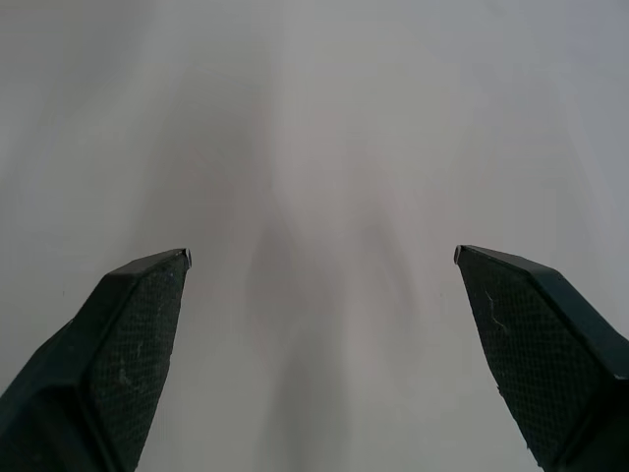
<question>Identify whichever of the spot at pixel (x=122, y=442) and the spot at pixel (x=257, y=295) lies farther from the camera. Answer in a sentence.</question>
<answer>The spot at pixel (x=257, y=295) is the farther one.</answer>
<question>Need to know if the spot at pixel (x=595, y=393) is further from the camera than the spot at pixel (x=340, y=356).</question>
<answer>no</answer>
<question>The spot at pixel (x=544, y=442) vs the spot at pixel (x=319, y=219), which is nearer the lens? Answer in a sentence.</question>
<answer>Pretty sure it's the spot at pixel (x=544, y=442).</answer>
<question>Less than 7.6 centimetres from the camera: is that where the spot at pixel (x=305, y=349) is?</question>
<answer>no</answer>
<question>Tell me the distance between the spot at pixel (x=544, y=442) and the spot at pixel (x=319, y=219). Answer in a sentence.</question>
<answer>I'd say 10.5 centimetres.</answer>
